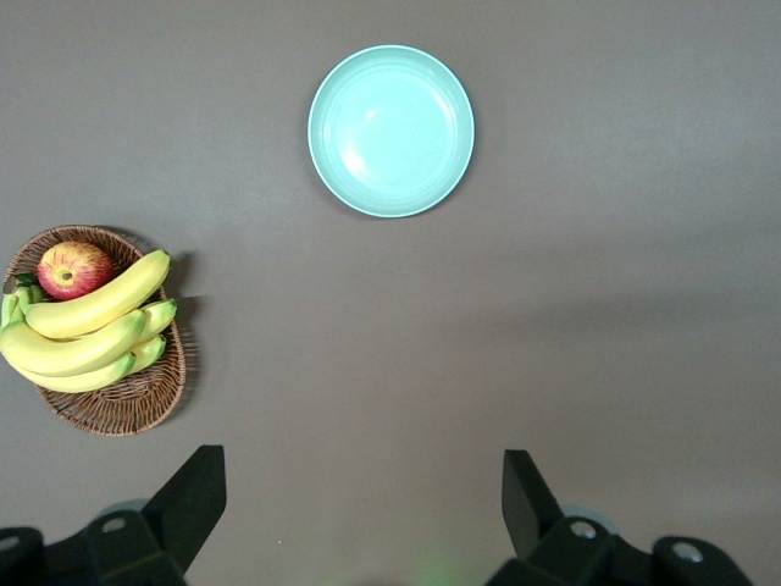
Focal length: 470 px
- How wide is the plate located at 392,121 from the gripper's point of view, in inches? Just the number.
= 7.8
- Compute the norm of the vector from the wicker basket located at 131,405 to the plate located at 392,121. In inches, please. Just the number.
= 20.0
